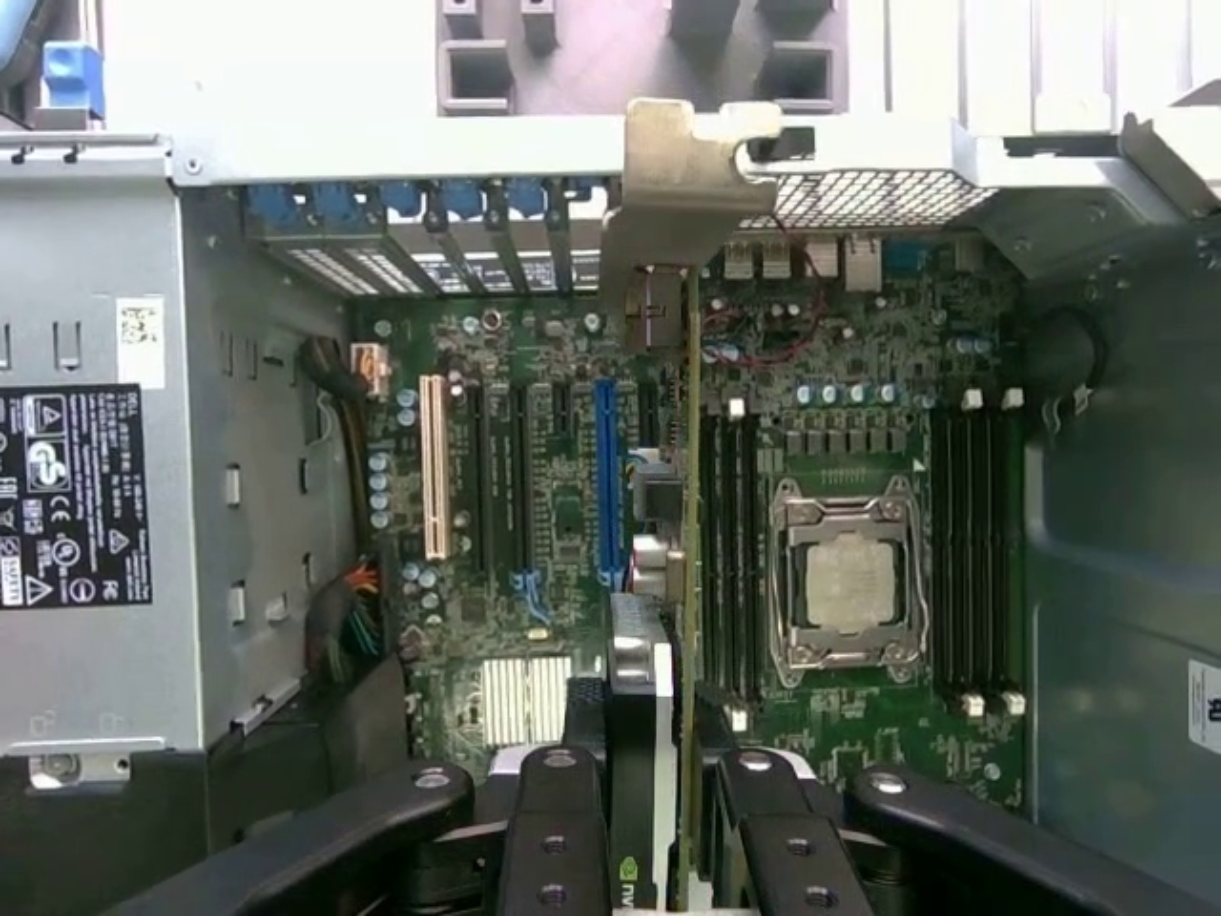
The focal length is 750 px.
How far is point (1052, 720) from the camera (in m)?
0.356
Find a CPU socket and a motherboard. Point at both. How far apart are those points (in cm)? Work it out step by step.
CPU socket: pixel (846, 563), depth ≈ 36.3 cm
Motherboard: pixel (863, 638), depth ≈ 36.6 cm
Offset across the image ≈ 3.8 cm
Depth offset = 36.6 − 36.3 = 0.3 cm
Distance = √(offset across the image² + depth offset²) = √(3.8² + 0.3²) = 3.8 cm
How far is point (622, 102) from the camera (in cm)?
37.7
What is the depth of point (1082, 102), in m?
0.390
